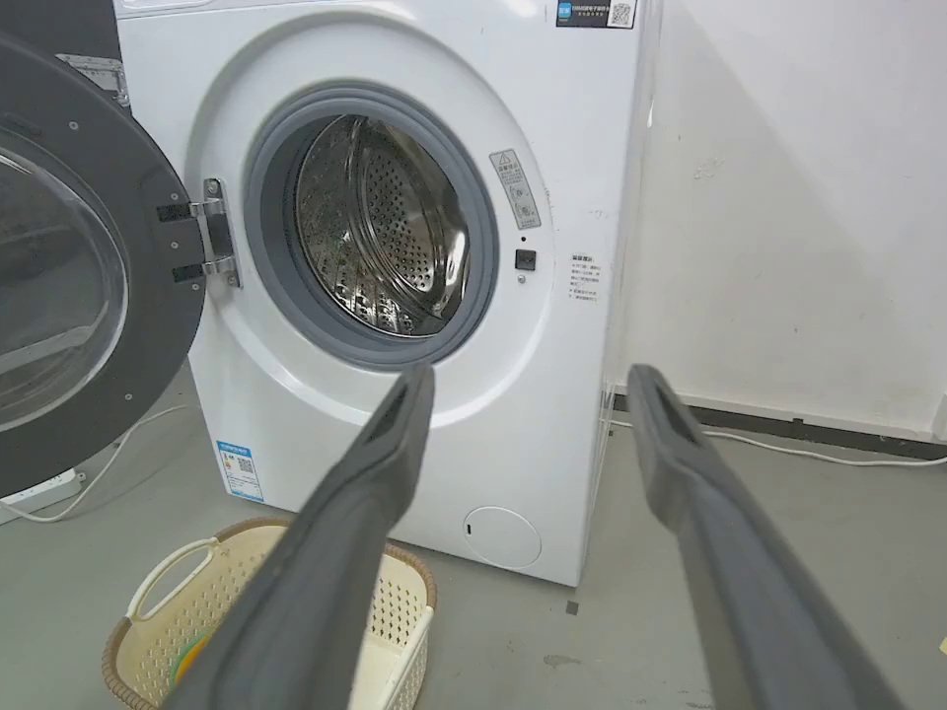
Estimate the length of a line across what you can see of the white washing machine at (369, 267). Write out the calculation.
Physical size ≈ 58.6 cm
Opposite edges: (3, 229), (618, 293)
Apparent size = sqrt((618 - 3)^2 + (293 - 229)^2) = 618 px
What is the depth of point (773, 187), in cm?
88.1
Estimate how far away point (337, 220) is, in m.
0.776
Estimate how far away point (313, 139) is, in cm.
60.3
